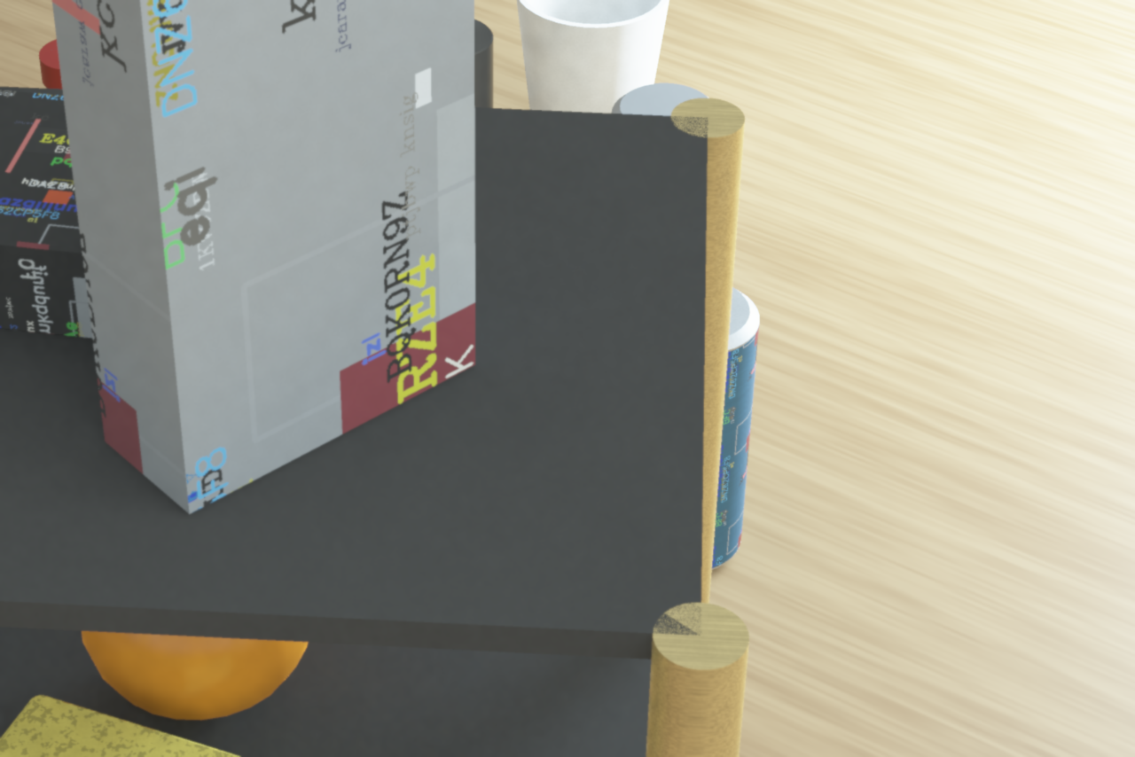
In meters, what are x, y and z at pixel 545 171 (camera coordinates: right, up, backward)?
(-0.006, 0.059, -0.721)

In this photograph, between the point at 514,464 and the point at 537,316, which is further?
the point at 537,316

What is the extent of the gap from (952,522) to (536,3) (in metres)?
0.390

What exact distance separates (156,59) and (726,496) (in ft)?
2.077

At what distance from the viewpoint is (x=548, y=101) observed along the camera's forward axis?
136.9 cm

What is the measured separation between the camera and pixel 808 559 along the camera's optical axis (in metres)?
1.164

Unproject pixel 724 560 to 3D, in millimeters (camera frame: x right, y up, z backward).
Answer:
(72, -83, -1154)

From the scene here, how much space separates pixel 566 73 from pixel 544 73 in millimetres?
15

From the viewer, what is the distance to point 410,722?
80.9cm

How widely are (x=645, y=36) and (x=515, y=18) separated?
21.8 cm

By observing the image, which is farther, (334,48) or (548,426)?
(548,426)

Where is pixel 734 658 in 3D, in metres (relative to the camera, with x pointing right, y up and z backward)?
(0.037, -0.063, -0.568)

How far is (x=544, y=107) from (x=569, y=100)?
0.020 meters

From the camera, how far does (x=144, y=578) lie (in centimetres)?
58.5

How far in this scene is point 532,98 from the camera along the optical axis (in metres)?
1.383

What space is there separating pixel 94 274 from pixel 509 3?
0.996m

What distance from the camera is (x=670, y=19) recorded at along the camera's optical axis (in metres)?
1.546

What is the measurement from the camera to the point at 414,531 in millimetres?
599

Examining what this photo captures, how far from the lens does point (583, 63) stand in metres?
1.340

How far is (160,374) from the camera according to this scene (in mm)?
582

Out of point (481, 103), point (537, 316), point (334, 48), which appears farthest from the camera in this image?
point (481, 103)

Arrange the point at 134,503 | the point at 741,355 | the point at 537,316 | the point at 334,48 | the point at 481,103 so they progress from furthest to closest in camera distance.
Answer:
the point at 481,103 → the point at 741,355 → the point at 537,316 → the point at 134,503 → the point at 334,48
